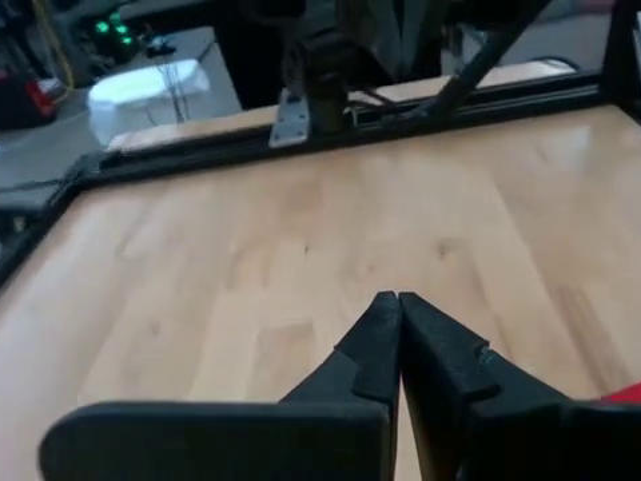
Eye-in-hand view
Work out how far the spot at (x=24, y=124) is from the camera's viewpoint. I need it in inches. 146.8 in
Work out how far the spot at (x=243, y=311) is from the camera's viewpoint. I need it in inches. 15.6 in
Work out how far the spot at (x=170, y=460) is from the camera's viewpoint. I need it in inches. 1.5 in
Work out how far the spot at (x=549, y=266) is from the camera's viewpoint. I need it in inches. 13.8 in
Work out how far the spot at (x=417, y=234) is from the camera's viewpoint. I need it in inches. 16.5 in
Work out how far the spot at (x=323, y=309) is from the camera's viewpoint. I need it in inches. 14.8 in
